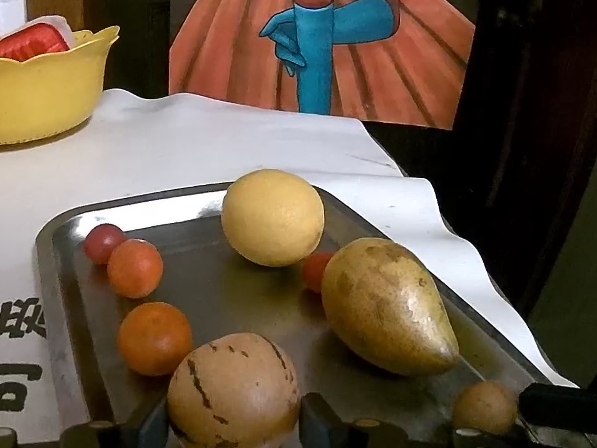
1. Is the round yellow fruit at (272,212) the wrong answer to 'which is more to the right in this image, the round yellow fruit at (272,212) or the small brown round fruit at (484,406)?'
yes
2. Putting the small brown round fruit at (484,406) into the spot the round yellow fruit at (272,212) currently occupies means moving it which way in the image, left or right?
left
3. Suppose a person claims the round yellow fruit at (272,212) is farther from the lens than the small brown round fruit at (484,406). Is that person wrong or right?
right
